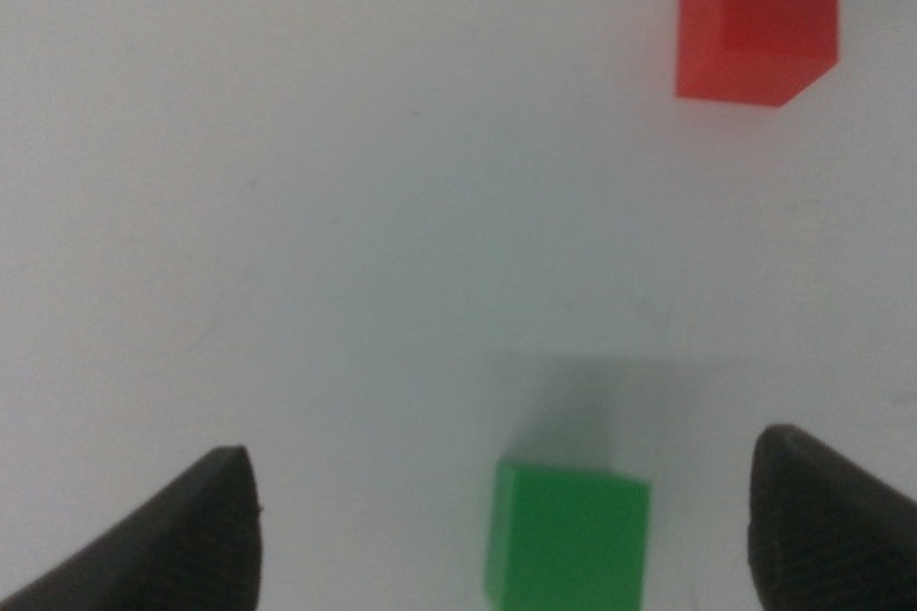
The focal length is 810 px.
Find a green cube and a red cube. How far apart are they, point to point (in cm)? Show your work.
Green cube: pixel (569, 534), depth ≈ 29.1 cm
Red cube: pixel (757, 33), depth ≈ 31.7 cm
Offset across the image ≈ 20.2 cm
Depth offset = 31.7 − 29.1 = 2.6 cm
Straight-line distance = √(offset across the image² + depth offset²) = √(20.2² + 2.6²) = 20.4 cm
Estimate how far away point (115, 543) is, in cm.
8.9
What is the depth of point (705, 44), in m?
0.336
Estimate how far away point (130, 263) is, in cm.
32.8
